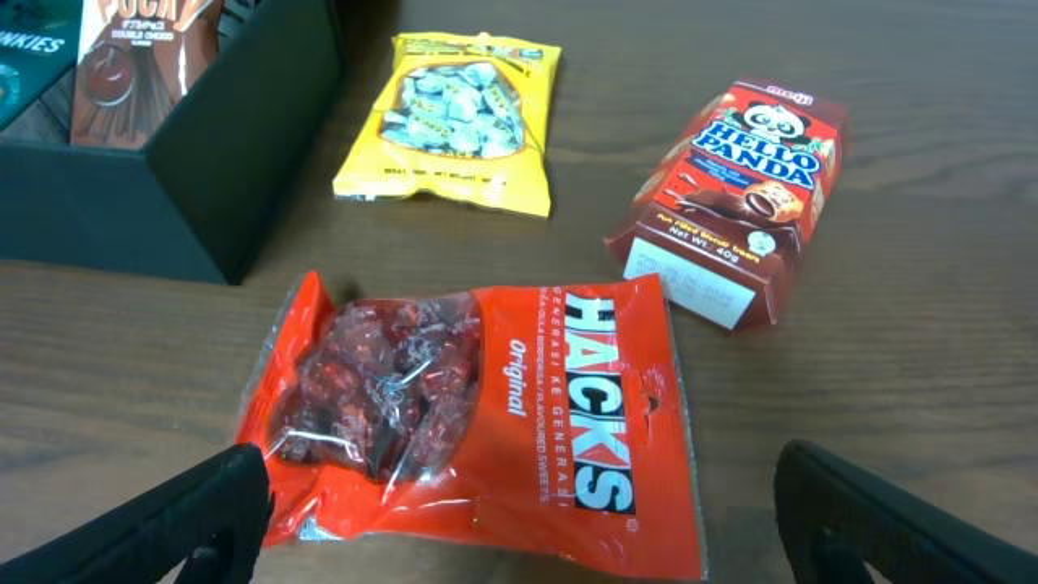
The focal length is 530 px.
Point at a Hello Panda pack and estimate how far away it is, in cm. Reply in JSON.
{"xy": [716, 232], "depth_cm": 22.0}
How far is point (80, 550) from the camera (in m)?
0.061
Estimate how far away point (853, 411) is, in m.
0.219
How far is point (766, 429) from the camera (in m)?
0.214
